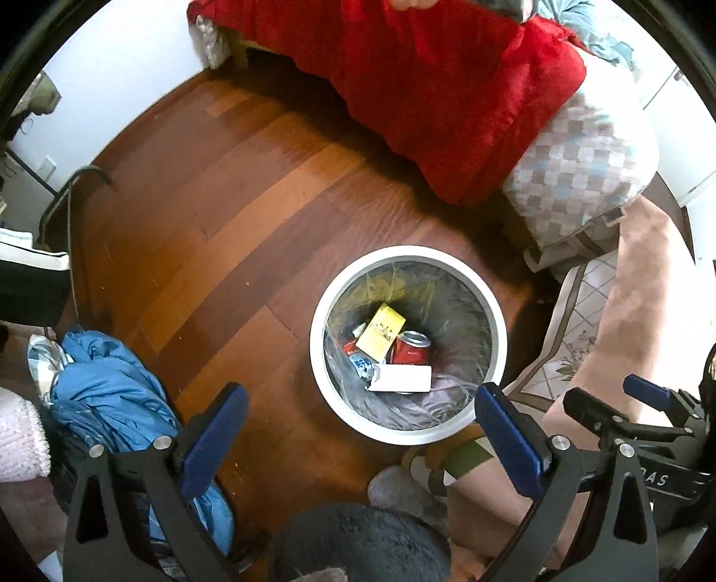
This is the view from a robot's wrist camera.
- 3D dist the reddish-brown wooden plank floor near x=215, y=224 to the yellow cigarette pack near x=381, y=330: 51.4 centimetres
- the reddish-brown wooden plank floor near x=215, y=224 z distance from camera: 63.1 centimetres
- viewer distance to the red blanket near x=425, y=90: 40.8 centimetres
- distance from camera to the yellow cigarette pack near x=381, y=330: 47.5 centimetres
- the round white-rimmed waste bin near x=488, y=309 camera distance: 33.2 centimetres
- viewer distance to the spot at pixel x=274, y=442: 51.9 centimetres
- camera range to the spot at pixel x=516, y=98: 30.1 centimetres
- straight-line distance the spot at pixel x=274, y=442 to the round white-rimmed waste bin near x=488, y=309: 49.5 centimetres
